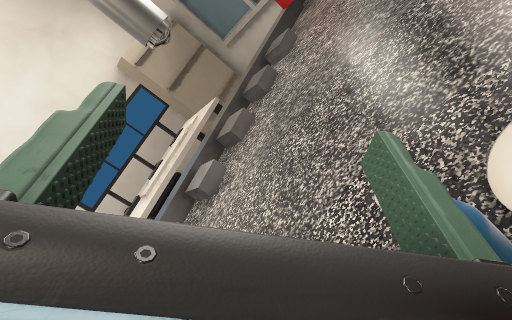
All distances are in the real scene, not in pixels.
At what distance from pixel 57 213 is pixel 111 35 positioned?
4.131 m

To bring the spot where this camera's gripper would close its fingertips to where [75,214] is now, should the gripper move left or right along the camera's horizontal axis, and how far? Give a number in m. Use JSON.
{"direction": "left", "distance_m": 0.032}

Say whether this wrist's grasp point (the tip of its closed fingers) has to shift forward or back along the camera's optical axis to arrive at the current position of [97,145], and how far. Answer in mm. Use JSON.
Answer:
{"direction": "back", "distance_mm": 37}

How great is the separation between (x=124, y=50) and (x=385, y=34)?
3.472 m

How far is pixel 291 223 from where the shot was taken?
662 mm

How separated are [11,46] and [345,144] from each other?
3.595 m

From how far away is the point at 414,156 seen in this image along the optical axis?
50.9cm

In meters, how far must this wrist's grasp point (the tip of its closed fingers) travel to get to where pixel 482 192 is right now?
0.359

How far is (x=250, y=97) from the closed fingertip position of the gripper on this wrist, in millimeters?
1306

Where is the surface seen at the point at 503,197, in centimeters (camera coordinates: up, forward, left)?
(-4.0, 35.4, -26.1)

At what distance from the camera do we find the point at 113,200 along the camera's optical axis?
3.299 meters

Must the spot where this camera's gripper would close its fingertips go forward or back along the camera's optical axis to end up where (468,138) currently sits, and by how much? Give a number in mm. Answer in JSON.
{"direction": "forward", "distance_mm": 298}

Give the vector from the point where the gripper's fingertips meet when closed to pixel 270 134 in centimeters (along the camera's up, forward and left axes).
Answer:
(6.6, 90.4, -4.7)

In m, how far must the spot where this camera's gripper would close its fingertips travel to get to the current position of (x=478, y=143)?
0.403

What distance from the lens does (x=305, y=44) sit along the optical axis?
1363 mm

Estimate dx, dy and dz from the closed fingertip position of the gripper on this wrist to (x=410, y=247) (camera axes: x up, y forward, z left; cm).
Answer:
(-4.5, -3.6, -5.5)

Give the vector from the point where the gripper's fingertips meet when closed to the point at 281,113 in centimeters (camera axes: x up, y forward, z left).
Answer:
(13.7, 94.0, -8.4)

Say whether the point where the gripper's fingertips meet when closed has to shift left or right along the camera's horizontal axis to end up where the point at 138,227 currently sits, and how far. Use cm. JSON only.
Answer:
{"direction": "left", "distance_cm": 2.1}

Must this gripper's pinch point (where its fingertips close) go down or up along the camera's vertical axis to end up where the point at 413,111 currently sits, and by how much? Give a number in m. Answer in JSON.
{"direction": "up", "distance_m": 0.068}

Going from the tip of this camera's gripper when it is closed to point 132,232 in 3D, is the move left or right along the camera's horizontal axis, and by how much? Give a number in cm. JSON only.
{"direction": "left", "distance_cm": 2.1}
